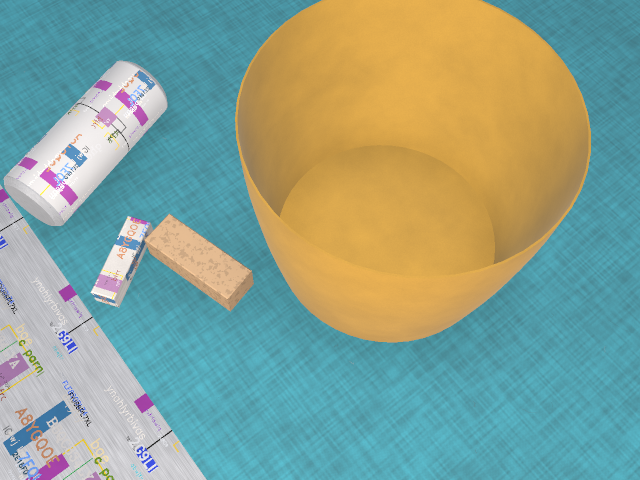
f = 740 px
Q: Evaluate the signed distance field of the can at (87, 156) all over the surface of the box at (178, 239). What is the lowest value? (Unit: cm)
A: 6.0 centimeters
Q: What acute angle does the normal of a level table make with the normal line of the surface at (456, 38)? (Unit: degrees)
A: 86°
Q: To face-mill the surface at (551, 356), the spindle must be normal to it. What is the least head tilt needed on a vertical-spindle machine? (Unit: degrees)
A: 0°
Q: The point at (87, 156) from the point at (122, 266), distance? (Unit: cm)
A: 8.5 centimeters
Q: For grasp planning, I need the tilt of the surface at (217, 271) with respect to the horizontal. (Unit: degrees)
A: 0°
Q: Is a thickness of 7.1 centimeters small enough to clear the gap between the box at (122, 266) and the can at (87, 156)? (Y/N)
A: N
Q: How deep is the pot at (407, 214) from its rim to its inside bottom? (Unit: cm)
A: 15.4 centimeters
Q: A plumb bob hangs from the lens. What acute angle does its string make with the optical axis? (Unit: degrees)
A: 27°
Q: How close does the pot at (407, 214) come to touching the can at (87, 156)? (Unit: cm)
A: 11.2 centimeters
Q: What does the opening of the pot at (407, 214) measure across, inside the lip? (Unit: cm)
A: 20.2 centimeters
